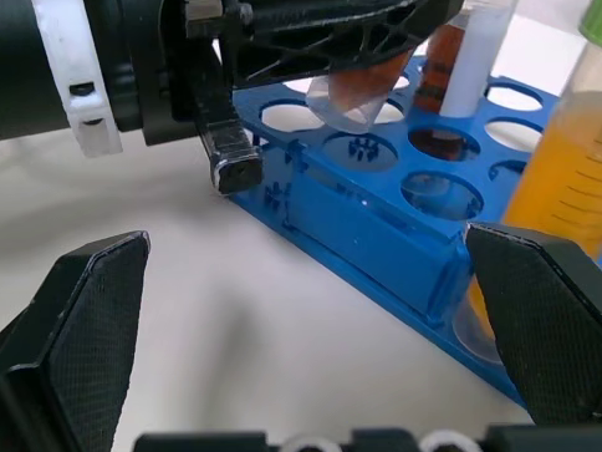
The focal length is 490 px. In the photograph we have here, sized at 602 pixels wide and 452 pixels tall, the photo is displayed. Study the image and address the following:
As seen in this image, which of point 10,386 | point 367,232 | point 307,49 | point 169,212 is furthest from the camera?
point 169,212

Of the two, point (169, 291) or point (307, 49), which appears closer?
point (307, 49)

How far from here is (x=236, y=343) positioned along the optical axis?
166mm

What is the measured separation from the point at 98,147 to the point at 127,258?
0.05 metres

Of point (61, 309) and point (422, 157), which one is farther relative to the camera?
point (422, 157)

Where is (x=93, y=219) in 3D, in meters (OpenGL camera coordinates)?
(-0.088, 0.003, -0.203)

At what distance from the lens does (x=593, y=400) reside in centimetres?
6.9

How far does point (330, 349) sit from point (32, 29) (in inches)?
5.04

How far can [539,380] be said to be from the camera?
8.1 centimetres

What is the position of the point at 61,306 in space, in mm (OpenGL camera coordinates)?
(-34, -11, -67)

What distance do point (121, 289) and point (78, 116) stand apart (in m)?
0.05

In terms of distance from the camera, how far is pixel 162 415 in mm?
142

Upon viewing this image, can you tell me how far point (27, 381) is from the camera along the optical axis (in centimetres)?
5.8

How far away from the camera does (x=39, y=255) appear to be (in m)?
0.18

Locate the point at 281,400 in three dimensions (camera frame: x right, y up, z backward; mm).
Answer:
(-6, -54, -152)

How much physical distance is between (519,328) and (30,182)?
212 mm

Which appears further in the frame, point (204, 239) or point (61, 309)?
point (204, 239)

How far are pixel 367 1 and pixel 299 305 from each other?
10.4 centimetres

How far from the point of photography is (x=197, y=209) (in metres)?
0.22

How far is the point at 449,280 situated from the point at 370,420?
0.05 metres

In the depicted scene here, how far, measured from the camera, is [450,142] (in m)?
0.21

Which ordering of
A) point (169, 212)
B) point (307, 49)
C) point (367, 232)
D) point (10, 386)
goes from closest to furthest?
point (10, 386)
point (307, 49)
point (367, 232)
point (169, 212)

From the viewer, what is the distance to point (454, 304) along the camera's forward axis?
0.17 m
